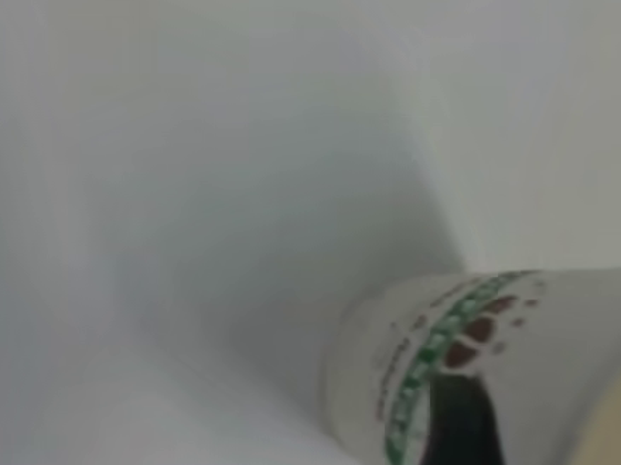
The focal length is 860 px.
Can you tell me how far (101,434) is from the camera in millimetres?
234

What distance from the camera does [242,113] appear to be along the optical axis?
0.798ft

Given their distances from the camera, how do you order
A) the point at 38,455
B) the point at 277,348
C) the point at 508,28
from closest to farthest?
the point at 38,455 < the point at 277,348 < the point at 508,28

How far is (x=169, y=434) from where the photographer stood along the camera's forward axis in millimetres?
241

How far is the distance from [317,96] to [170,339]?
0.265 feet

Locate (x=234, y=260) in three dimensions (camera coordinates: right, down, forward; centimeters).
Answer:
(-2.2, 0.8, 24.5)

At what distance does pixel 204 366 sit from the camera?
244 mm

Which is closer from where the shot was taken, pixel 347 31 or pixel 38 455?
pixel 38 455

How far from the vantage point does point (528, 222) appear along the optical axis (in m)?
0.282

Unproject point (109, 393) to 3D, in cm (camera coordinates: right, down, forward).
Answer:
(-5.3, 4.3, 23.5)

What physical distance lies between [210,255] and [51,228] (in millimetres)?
42

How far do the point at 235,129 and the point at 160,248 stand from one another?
3.9cm

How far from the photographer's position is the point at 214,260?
0.798 ft

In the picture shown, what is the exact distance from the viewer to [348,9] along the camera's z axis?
0.831 ft

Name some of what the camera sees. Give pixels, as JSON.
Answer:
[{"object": "cup", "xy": [494, 359]}]

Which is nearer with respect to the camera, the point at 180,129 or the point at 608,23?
the point at 180,129

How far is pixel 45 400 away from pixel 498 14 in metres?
0.176

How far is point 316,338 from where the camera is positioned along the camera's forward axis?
0.255 metres
